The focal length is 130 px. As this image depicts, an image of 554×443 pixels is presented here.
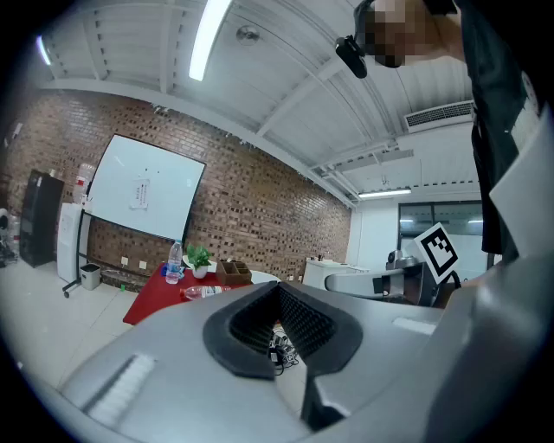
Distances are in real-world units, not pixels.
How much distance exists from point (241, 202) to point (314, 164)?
1.872 m

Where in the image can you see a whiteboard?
(143, 190)

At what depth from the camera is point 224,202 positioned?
68.72 inches

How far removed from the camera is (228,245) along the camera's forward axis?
1.764 metres

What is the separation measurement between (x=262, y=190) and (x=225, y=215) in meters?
0.718

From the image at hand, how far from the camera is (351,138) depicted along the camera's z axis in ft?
6.112

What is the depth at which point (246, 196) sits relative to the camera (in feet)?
6.332

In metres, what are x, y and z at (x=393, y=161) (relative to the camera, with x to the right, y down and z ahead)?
(2.120, -1.064, 1.799)

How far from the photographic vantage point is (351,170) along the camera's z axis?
2.416 meters

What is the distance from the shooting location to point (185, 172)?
120.3 centimetres

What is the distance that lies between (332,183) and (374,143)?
180.4 cm

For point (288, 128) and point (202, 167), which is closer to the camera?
point (202, 167)

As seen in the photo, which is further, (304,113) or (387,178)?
(387,178)

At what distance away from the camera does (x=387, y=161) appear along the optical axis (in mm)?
1867

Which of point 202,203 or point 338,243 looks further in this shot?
point 338,243

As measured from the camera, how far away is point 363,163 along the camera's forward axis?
2.238 metres

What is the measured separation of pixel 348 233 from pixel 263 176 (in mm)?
3104

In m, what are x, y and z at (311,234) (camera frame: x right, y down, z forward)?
(0.724, 0.310, 2.720)
